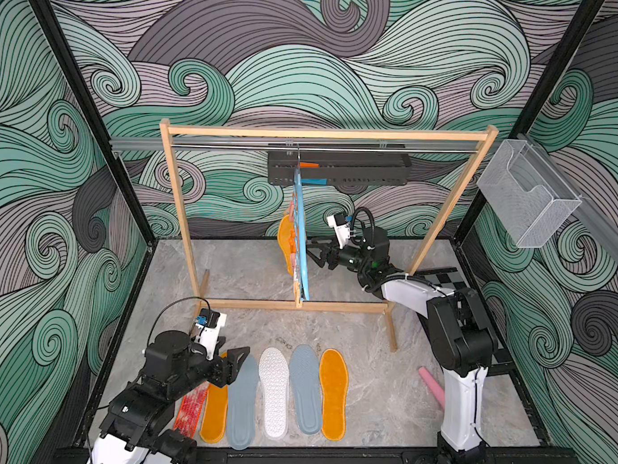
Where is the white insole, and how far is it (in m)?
(274, 372), 0.897 m
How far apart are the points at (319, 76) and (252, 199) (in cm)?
45.4
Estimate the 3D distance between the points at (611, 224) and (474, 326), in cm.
40.2
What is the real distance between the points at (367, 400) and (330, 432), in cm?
13.2
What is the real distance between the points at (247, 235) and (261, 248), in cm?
9.9
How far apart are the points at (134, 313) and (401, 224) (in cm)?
99.1
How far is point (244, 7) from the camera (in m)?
0.736
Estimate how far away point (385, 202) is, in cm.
116.8
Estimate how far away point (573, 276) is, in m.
0.787
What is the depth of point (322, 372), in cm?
89.7
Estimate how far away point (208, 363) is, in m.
0.624
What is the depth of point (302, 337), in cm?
97.4
